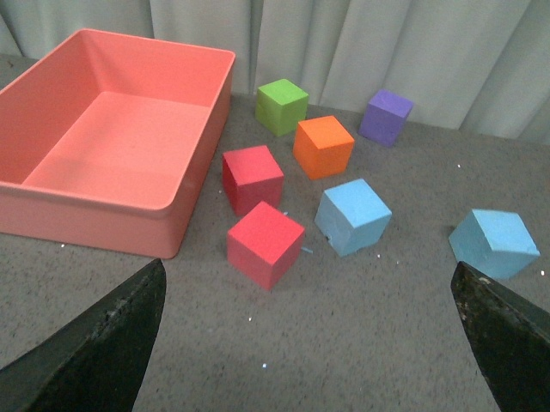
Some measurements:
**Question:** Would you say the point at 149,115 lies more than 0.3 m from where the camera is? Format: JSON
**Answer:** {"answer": true}

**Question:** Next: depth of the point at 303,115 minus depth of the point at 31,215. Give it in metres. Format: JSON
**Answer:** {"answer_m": 0.231}

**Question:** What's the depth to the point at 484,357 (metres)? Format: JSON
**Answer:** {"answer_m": 0.087}

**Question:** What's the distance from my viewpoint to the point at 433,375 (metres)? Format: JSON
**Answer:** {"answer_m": 0.333}

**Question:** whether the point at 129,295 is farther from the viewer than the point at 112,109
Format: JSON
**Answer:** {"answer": false}

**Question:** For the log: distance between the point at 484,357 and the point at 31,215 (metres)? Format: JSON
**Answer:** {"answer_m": 0.390}

